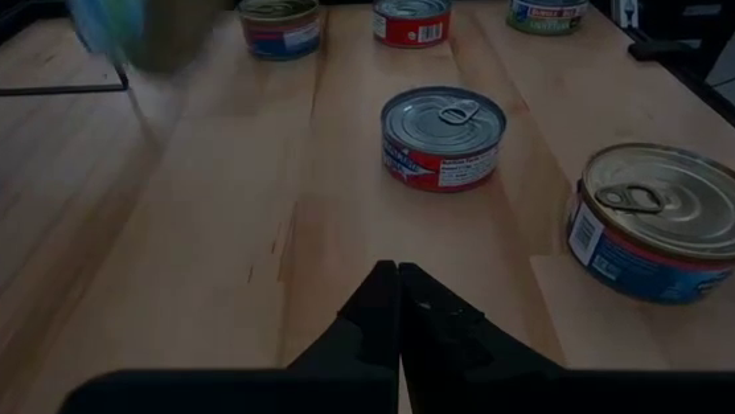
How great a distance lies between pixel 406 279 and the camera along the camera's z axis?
93mm

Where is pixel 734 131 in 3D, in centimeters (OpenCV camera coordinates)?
(28.4, -5.8, 33.2)

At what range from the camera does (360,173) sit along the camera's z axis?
30.5 cm

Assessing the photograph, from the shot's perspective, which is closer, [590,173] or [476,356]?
[476,356]

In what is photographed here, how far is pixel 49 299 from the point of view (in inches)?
9.18

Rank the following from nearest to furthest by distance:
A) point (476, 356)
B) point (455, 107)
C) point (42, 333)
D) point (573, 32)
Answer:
point (476, 356) < point (42, 333) < point (455, 107) < point (573, 32)

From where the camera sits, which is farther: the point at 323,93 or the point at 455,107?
the point at 323,93

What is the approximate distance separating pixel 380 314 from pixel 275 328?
0.157 metres

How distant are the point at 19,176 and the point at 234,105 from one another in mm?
171

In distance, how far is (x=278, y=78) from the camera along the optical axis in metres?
0.414

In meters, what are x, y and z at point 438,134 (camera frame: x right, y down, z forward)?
(0.046, -0.047, 0.280)

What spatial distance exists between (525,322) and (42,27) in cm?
65.2

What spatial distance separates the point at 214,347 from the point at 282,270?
0.180ft

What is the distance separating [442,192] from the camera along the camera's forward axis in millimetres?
288

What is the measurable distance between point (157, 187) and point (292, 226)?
110mm

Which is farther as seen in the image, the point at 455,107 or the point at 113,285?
the point at 455,107

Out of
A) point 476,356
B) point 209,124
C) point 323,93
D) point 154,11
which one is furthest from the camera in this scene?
point 323,93

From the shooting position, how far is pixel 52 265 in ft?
0.825

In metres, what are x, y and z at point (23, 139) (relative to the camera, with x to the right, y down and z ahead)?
(-0.287, -0.056, 0.351)

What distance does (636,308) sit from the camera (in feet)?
0.721

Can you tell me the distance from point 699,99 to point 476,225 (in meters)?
0.259

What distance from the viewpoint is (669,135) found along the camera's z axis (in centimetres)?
33.0

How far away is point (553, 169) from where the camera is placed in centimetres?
30.3
